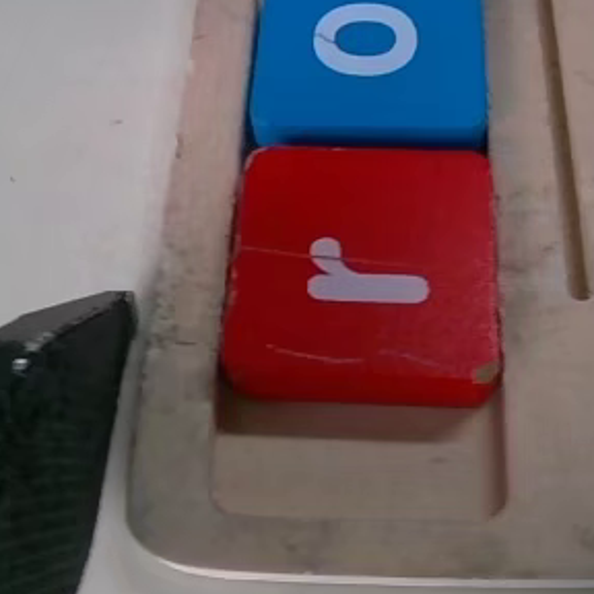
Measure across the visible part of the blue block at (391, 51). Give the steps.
Actual span ≈ 3.0 cm
Endpoints: (256, 51), (483, 51)
Span in pixels = 483 - 256 = 227 px
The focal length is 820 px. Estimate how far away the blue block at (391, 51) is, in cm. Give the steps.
Depth = focal length * actual span / span in pixels = 820 * 3.0 / 227 = 10.8 cm
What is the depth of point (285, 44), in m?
0.109
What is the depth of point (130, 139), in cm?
11.9
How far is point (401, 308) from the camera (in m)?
0.091
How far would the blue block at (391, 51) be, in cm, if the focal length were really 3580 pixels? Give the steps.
Depth = focal length * actual span / span in pixels = 3580 * 3.0 / 227 = 47.3 cm
